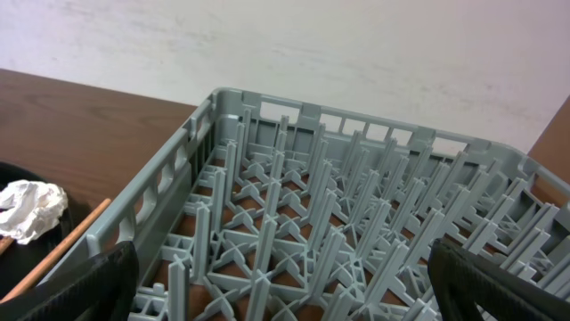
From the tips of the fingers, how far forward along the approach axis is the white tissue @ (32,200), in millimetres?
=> 150
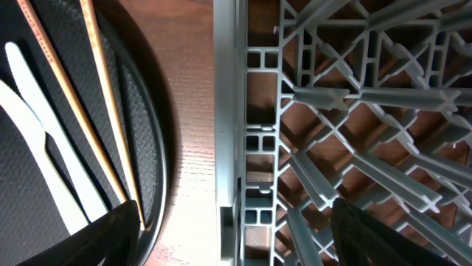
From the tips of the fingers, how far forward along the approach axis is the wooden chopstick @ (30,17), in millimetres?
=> 143
